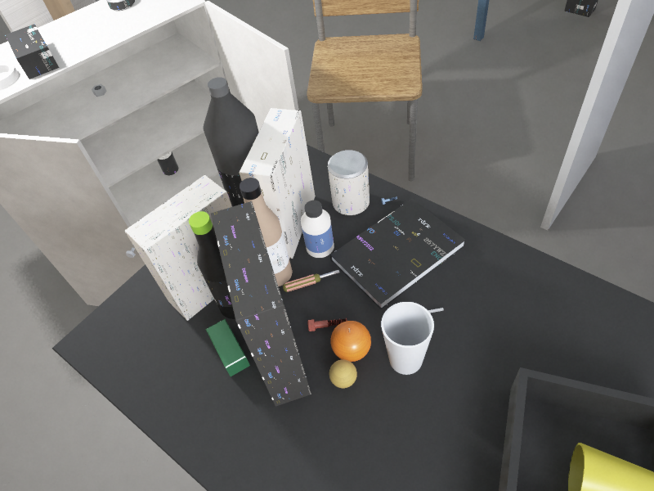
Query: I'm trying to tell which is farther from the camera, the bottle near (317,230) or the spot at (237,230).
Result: bottle near (317,230)
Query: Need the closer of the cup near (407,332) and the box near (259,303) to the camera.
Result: box
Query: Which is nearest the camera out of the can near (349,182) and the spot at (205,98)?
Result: can near (349,182)
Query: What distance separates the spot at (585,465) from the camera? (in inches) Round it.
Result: 26
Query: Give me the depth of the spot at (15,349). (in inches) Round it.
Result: 79
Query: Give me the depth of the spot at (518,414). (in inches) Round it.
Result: 28
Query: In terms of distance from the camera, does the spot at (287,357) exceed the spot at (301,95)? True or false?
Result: False
